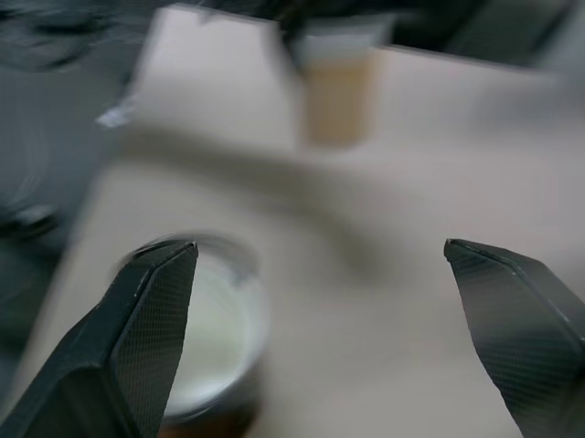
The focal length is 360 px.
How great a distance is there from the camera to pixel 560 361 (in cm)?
6.1

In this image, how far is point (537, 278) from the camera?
7.1 cm

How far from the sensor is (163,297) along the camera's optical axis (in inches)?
2.98

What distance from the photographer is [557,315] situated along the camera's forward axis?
6.3 centimetres

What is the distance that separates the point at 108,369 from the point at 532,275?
0.080 meters

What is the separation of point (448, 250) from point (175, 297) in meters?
0.074

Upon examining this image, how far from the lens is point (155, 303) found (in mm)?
72

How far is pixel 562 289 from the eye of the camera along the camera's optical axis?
0.068 m

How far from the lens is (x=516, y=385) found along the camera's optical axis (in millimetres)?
71

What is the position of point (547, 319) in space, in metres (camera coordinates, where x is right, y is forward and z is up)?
(0.047, 0.064, -0.018)

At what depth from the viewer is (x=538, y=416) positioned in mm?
65

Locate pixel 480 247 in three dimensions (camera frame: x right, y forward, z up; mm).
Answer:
(47, 88, -7)

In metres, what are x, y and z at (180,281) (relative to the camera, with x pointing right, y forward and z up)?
(-0.026, 0.088, -0.016)

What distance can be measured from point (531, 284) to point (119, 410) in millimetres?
79

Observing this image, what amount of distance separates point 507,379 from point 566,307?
0.79 inches

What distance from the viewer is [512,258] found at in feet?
0.255

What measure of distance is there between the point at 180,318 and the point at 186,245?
0.061ft
